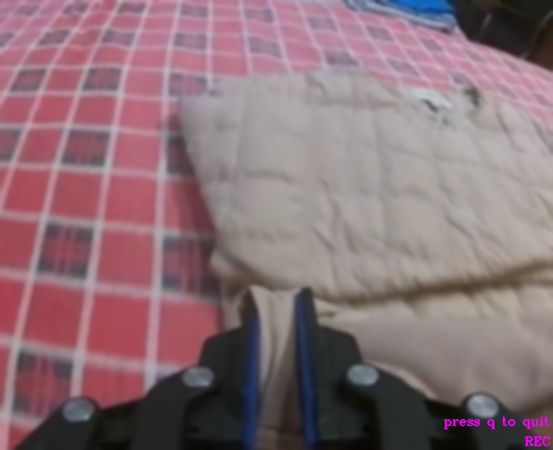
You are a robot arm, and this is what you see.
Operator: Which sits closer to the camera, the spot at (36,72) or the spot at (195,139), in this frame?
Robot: Depth-wise, of the spot at (36,72) and the spot at (195,139), the nearer is the spot at (195,139).
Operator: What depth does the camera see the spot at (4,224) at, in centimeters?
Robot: Looking through the camera, the spot at (4,224) is about 24.5 centimeters away.
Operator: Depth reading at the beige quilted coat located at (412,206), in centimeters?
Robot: The picture puts the beige quilted coat located at (412,206) at a depth of 28.1 centimeters.
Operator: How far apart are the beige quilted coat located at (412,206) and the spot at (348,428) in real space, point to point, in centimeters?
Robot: Going straight from the beige quilted coat located at (412,206) to the spot at (348,428) covers 23.7 centimeters.
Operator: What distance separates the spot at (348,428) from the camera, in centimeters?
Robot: The spot at (348,428) is at a depth of 6.8 centimeters.
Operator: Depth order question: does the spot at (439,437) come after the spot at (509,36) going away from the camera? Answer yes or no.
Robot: No
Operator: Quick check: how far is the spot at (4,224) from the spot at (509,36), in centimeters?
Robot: The estimated distance from the spot at (509,36) to the spot at (4,224) is 239.0 centimeters.
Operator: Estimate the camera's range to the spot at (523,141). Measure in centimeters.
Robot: The distance from the camera to the spot at (523,141) is 39.3 centimeters.
